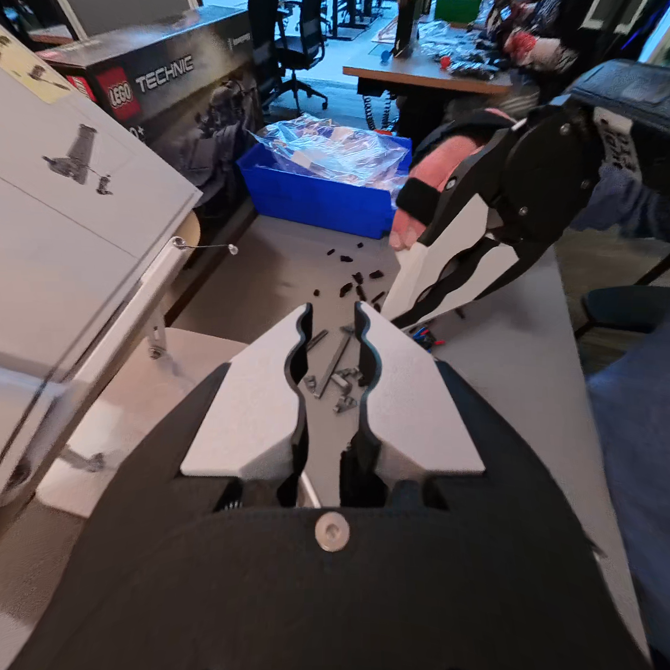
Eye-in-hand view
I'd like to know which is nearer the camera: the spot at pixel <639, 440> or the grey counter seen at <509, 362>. the spot at pixel <639, 440>
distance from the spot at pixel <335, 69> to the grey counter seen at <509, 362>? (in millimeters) ~4750 mm
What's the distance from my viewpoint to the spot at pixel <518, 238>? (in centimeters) ~19.2 cm
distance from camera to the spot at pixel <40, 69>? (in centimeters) ~23.2 cm
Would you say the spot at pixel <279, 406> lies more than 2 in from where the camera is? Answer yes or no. yes
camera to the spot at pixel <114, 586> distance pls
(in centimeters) ~4.3 cm
